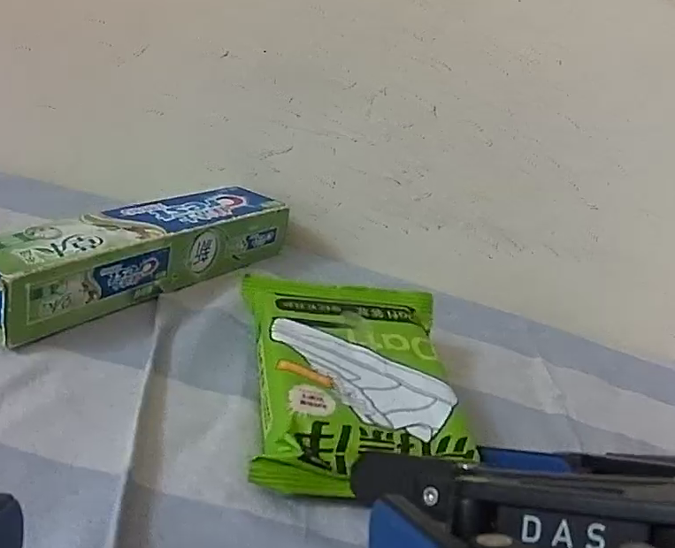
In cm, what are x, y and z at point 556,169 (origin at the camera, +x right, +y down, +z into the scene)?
(14.2, -6.8, 40.4)

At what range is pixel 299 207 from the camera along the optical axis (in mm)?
412

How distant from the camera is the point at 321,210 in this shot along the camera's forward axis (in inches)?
16.26

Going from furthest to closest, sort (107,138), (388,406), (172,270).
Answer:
(107,138) > (172,270) > (388,406)

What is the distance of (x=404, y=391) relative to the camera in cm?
24.7

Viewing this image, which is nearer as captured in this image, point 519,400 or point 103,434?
point 103,434

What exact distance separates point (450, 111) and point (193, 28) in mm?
158

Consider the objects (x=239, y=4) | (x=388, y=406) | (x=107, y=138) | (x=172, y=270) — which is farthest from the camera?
(x=107, y=138)

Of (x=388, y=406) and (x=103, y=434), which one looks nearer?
(x=103, y=434)

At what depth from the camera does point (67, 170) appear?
39.2cm

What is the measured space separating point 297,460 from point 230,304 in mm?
120

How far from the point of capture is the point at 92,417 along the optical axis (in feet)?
0.699

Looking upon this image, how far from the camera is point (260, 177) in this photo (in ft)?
1.321

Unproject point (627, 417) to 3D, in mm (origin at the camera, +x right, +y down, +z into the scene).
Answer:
(173, 77, 354)

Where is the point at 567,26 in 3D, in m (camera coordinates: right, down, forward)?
(0.145, -0.150, 0.365)

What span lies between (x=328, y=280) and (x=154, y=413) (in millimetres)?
173

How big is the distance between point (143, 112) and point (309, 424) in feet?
0.803

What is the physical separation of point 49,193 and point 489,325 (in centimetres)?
28.3

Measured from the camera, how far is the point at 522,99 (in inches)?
15.16

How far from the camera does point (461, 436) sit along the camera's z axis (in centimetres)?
23.7

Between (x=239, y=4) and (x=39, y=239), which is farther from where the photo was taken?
(x=239, y=4)

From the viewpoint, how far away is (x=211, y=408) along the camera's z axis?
24.0 cm

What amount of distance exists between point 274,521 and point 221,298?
5.52 inches
